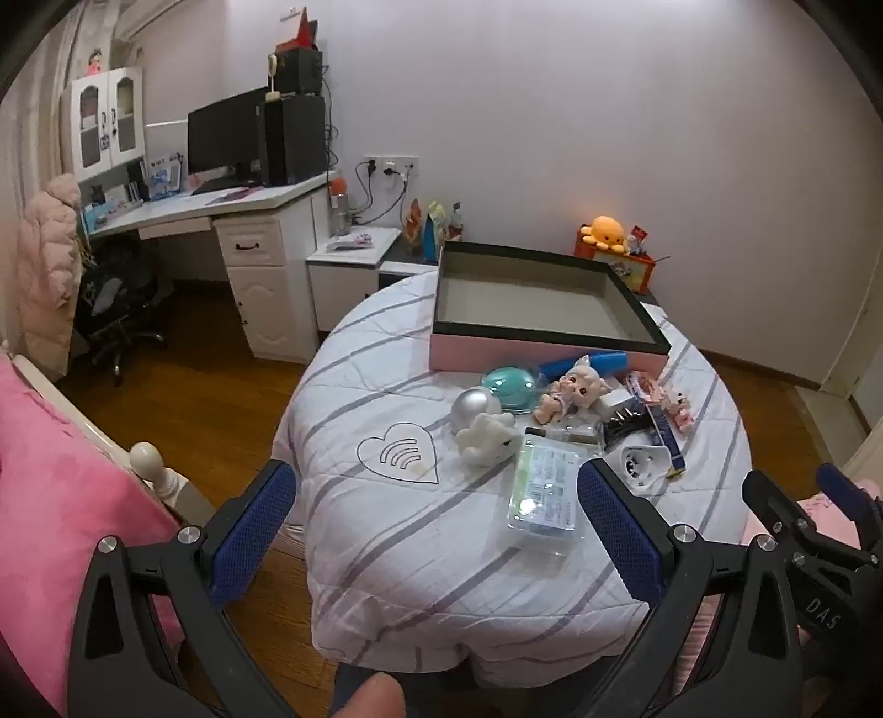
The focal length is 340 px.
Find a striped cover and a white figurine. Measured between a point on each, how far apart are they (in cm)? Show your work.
Striped cover: at (418, 576), depth ~ 20.1 cm
White figurine: at (491, 437), depth ~ 25.3 cm
Gap in the image plane ~ 10.6 cm
Depth gap = 25.3 - 20.1 = 5.2 cm
Straight-line distance = sqrt(gap in the image plane**2 + depth gap**2) = sqrt(10.6**2 + 5.2**2) = 11.8 cm
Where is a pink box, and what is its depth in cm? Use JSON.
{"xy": [507, 305], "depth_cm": 46.5}
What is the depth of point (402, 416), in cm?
30.7
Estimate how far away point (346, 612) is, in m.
0.217
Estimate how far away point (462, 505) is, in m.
0.243
